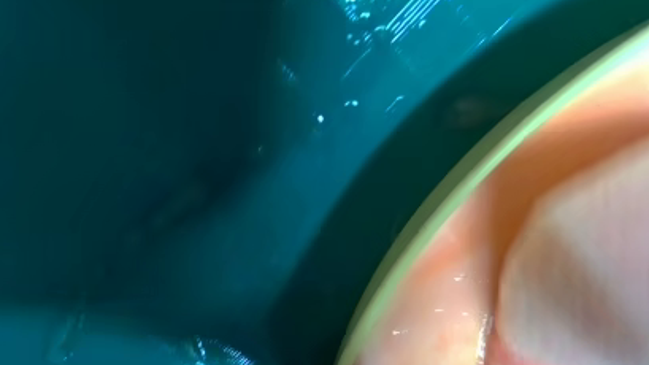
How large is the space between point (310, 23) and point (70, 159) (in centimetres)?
4.0

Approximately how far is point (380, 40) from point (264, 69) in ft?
0.06

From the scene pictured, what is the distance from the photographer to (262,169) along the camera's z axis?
0.264ft

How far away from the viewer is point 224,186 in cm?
8.1

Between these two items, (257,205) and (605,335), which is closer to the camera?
(257,205)

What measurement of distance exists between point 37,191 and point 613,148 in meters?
0.10

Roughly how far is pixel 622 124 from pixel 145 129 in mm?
82

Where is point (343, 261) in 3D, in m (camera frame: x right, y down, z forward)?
(0.003, 0.014, 0.091)

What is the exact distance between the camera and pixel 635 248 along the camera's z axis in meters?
0.10

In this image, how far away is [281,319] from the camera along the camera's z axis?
92 millimetres

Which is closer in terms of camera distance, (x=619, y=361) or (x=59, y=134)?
(x=59, y=134)

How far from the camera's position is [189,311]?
0.285 feet

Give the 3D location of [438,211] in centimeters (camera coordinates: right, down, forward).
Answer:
(2.0, 0.5, 9.1)

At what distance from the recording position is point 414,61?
79 mm

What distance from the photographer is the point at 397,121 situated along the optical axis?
0.271 feet

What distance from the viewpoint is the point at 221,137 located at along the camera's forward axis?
3.09 inches

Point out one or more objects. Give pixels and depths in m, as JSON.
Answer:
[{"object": "tray", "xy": [51, 167], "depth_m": 0.076}, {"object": "plate", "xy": [426, 338], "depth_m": 0.099}]
